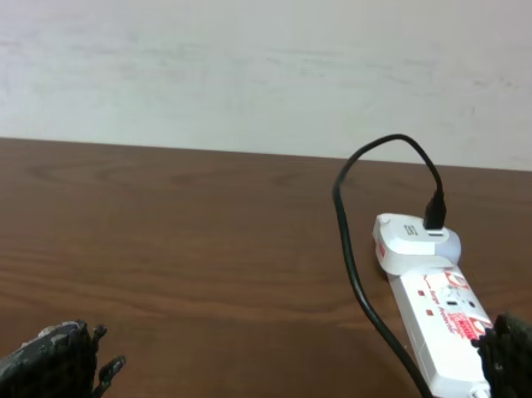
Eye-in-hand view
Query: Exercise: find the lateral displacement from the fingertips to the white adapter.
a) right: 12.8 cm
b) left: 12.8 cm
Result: a
